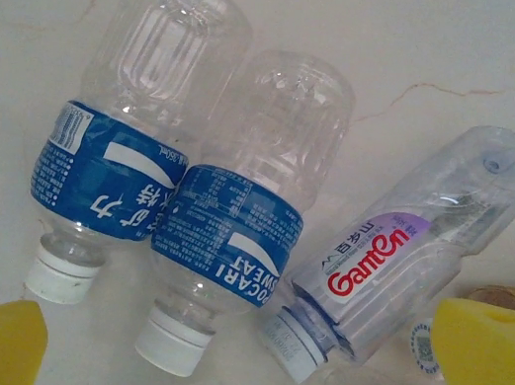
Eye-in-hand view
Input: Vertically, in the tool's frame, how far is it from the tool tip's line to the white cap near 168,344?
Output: 0.066m down
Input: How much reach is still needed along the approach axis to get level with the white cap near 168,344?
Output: 0.049m
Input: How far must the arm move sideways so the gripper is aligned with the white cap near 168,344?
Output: 0.029m to the left
